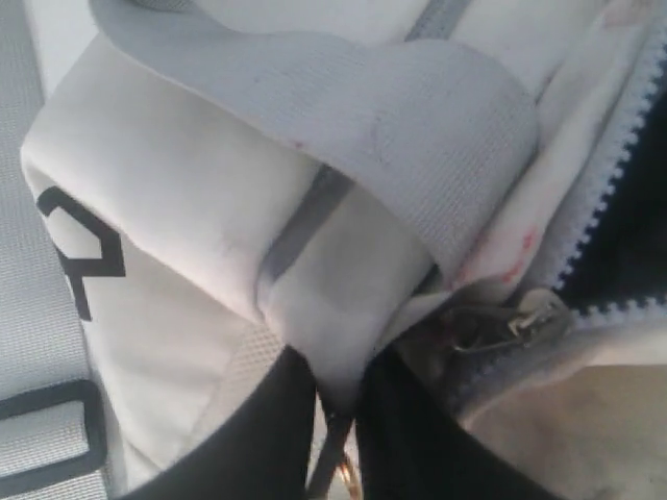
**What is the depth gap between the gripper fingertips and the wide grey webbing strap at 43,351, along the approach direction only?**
1.9 inches

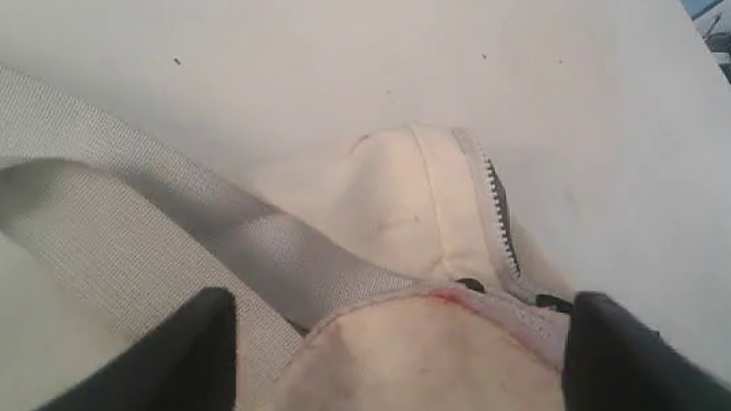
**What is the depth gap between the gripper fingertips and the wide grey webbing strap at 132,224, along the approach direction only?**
5.3 inches

